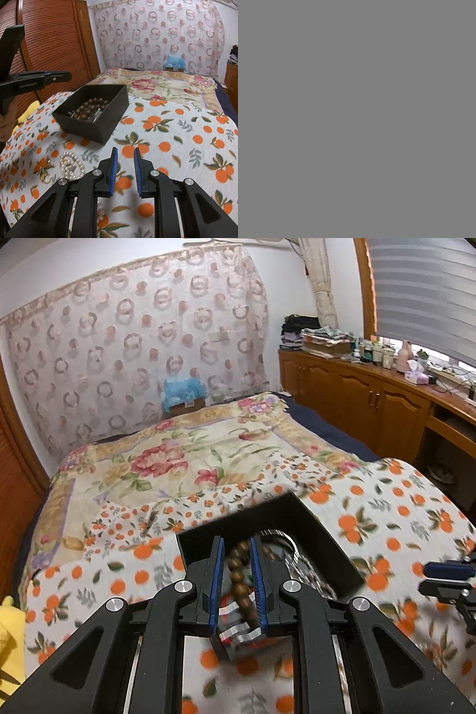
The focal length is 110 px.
- depth of the spot at (160, 29) (centimetres): 132.2
- the slatted wooden wardrobe @ (49, 46) z distance from camera (centimetres): 74.0
- distance from the orange-print bedspread @ (181, 139) to the slatted wooden wardrobe @ (49, 46) (centimetres): 119.4
- the orange-print bedspread @ (181, 139) distance from lens (centimetres): 17.5
